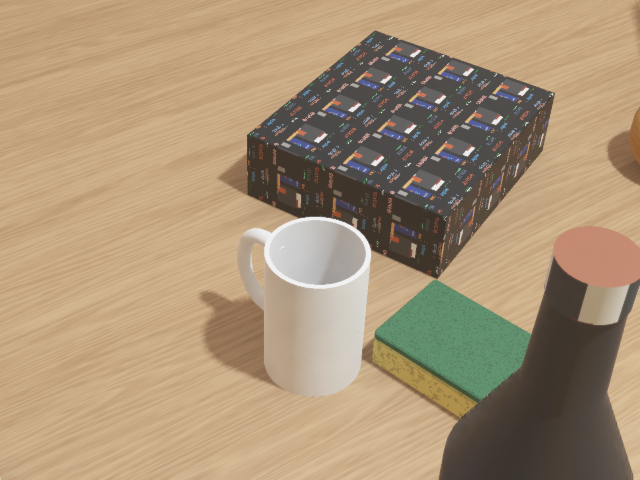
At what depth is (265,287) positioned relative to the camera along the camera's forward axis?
64.9cm

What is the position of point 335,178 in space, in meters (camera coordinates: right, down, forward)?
(0.011, -0.045, 0.769)

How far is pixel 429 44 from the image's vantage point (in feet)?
3.356

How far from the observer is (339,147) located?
30.96 inches

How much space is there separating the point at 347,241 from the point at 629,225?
278 millimetres

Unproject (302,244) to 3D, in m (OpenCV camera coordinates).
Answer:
(-0.011, 0.003, 0.675)

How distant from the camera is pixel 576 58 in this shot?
3.323 feet

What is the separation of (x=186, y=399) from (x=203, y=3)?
525mm

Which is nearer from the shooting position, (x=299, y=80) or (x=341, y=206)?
(x=341, y=206)

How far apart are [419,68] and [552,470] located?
0.547 metres

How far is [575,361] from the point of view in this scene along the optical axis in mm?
353

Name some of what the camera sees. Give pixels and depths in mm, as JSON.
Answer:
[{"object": "sponge", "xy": [449, 347], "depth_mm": 678}, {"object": "box", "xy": [400, 148], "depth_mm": 788}]

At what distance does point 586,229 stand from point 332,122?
1.561 ft

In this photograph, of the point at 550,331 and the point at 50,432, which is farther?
the point at 50,432

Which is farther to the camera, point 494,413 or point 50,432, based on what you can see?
point 50,432

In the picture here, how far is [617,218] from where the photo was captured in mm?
830

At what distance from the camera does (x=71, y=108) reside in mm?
918

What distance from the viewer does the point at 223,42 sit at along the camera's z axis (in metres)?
1.011
